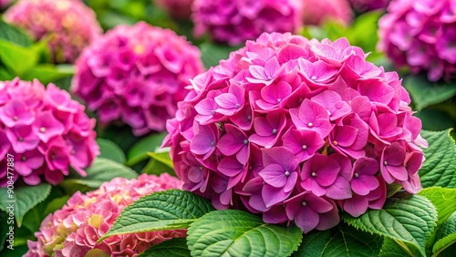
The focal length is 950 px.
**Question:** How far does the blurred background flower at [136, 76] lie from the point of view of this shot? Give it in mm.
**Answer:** 1090 mm

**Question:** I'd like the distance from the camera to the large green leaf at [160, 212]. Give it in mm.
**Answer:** 701 mm

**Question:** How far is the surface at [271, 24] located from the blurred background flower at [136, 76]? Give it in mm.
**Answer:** 283 mm

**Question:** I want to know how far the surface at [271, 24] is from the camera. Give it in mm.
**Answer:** 1305 mm

